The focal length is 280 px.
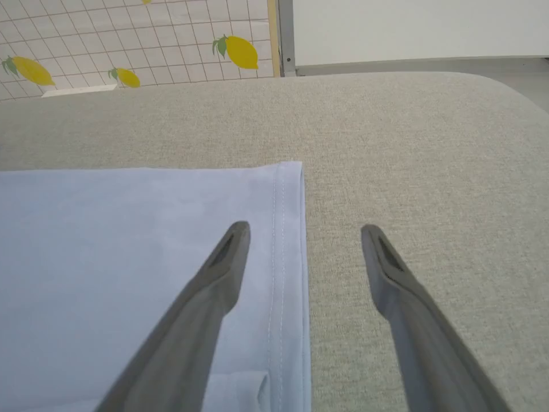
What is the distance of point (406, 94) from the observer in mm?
310

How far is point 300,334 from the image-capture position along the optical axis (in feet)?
0.494

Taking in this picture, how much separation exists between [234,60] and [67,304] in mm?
796

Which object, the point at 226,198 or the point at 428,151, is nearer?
the point at 226,198

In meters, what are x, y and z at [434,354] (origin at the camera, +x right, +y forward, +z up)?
(0.035, 0.059, -0.033)

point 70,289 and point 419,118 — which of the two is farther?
point 419,118

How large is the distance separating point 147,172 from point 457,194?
245 millimetres

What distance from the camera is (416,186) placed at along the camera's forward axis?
0.211 metres

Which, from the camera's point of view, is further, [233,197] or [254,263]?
[233,197]

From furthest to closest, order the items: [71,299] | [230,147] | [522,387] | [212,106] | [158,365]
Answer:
1. [212,106]
2. [230,147]
3. [71,299]
4. [522,387]
5. [158,365]

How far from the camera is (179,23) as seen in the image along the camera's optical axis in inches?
28.94

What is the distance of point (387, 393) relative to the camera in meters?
0.132

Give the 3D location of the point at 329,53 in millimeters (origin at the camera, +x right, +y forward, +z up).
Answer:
(189, 955, 525)

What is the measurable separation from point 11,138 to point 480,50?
1314 mm

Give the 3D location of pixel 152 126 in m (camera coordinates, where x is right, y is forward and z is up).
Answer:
(-0.119, 0.285, 0.078)

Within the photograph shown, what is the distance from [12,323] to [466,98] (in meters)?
0.440

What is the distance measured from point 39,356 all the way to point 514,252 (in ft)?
0.951

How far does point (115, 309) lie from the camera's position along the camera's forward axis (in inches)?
6.54

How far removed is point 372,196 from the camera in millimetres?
207

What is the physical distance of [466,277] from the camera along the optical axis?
164mm

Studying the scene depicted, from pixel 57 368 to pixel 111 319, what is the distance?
33 mm

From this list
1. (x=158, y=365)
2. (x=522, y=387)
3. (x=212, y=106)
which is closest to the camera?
(x=158, y=365)

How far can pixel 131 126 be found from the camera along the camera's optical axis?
0.947 ft
